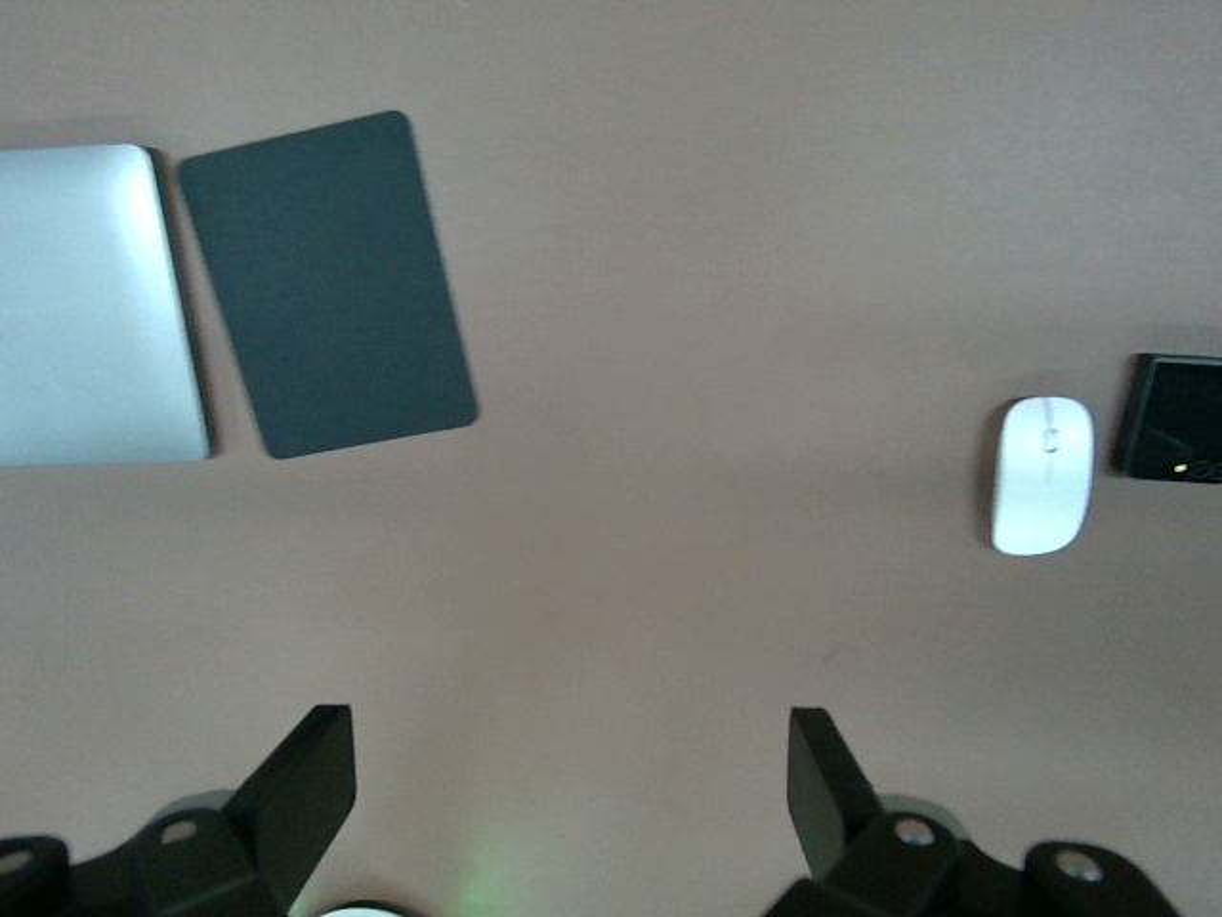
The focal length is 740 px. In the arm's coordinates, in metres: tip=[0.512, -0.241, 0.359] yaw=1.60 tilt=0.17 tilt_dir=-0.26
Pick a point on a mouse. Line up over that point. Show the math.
Mouse: pixel (1045, 449)
Spot straight below the gripper: (627, 426)
Gap right in the picture ≈ 0.275 m
Gap up in the picture ≈ -0.013 m
Picture right, in the arm's axes = (cos(yaw), sin(yaw)) = (cos(1.60), sin(1.60)) = (-0.029, 1.000)
Picture up, in the arm's axes = (-sin(yaw), cos(yaw)) = (-1.000, -0.029)
Move = gap right × picture right + gap up × picture up = 0.275 × (-0.029, 1.000) + (-0.013) × (-1.000, -0.029) = (0.005, 0.275) m
New position = tip + move = (0.512, -0.241) + (0.005, 0.275) = (0.517, 0.034) m
Distance to move = √(0.005² + 0.275²) = 0.275 m
Lined up before the move (within 0.02 m)? 0.275 ≥ 0.02, so no
